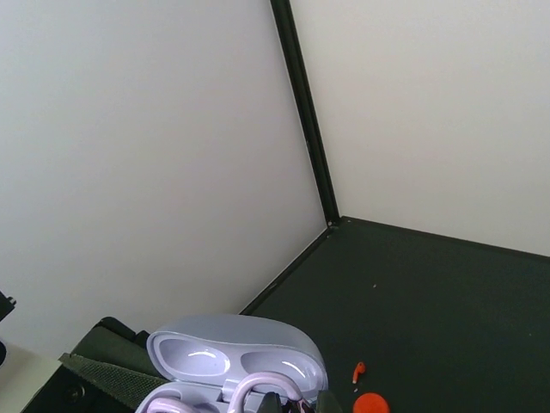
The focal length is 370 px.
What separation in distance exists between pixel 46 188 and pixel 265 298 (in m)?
0.46

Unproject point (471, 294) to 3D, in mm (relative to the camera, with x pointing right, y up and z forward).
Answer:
(352, -158, 649)

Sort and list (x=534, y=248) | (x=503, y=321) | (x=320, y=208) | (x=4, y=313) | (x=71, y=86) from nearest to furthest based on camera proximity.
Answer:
(x=4, y=313) → (x=71, y=86) → (x=503, y=321) → (x=534, y=248) → (x=320, y=208)

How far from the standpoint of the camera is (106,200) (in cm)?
60.6

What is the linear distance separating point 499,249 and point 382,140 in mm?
324

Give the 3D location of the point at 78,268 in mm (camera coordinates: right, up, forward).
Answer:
(-307, -98, 592)

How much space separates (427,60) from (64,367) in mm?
692

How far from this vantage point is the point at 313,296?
76.5cm

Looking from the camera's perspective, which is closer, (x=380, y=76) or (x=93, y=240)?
(x=93, y=240)

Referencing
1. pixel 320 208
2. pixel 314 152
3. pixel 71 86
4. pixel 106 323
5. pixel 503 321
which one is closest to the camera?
pixel 106 323

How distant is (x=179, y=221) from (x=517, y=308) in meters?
0.61

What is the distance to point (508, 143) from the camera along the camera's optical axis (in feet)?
2.07

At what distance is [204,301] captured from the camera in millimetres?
780

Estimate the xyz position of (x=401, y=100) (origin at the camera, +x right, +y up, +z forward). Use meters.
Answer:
(0.251, 0.210, 0.725)

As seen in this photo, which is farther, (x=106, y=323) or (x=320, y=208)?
(x=320, y=208)

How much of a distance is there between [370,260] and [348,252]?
0.207 ft

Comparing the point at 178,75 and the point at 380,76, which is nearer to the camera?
the point at 178,75

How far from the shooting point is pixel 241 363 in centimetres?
12.2

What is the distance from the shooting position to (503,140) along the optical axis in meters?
0.64

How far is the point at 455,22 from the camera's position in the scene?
0.59m

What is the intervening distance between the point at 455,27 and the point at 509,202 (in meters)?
0.34

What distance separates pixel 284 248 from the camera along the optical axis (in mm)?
931

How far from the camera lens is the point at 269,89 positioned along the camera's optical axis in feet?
2.69
